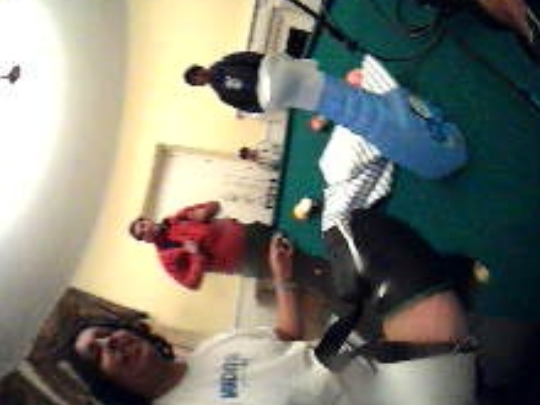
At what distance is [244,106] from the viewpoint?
165.8 cm

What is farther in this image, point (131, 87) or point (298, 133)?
point (131, 87)

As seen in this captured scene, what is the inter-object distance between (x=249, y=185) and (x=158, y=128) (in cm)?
194.1

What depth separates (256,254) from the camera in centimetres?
122.8

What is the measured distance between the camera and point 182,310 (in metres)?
2.196

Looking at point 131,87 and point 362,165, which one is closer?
point 362,165

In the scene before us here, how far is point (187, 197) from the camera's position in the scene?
305.9cm

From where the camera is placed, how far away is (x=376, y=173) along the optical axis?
297 mm

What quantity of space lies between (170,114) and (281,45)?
6.818ft

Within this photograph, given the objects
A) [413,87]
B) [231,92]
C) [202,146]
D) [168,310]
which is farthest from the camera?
[202,146]

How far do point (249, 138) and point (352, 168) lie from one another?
2.947m

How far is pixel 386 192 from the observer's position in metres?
0.292

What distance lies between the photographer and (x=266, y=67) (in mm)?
139

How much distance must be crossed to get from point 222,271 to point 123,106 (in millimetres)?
3595

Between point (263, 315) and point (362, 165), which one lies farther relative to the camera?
point (263, 315)

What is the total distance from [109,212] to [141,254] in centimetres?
104.8

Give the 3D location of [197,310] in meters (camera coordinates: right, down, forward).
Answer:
(-0.969, 1.455, 2.225)

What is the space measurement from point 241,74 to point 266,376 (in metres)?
1.846

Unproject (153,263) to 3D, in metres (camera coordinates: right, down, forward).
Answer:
(-1.677, 0.884, 2.378)

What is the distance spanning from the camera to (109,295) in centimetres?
206.8

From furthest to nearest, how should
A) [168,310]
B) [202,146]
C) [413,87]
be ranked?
1. [202,146]
2. [168,310]
3. [413,87]

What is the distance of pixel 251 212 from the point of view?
10.244ft

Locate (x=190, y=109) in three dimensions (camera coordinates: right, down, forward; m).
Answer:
(-1.311, -1.554, 2.799)
